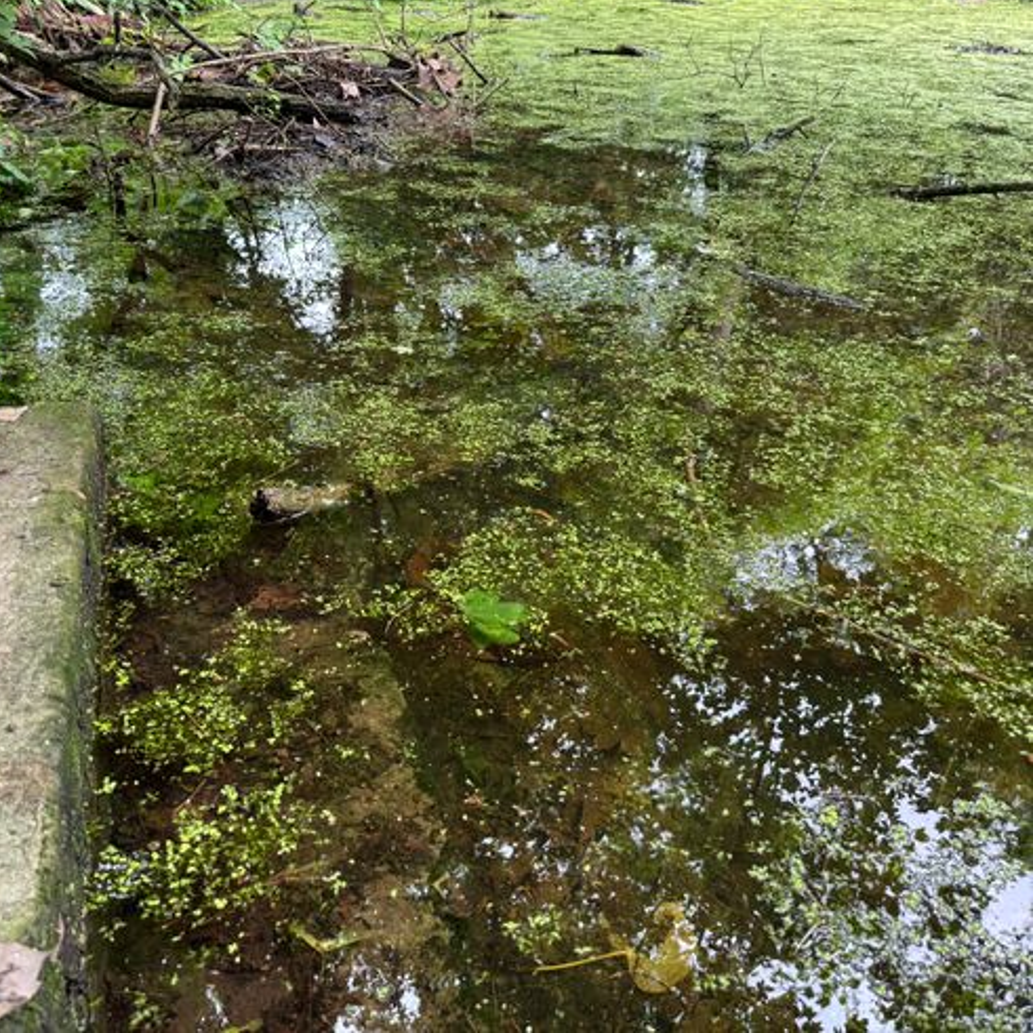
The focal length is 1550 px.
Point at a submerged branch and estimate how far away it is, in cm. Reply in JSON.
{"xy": [798, 289], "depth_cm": 427.8}
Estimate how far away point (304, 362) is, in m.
3.845
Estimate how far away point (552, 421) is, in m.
3.616
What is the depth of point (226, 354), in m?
3.872
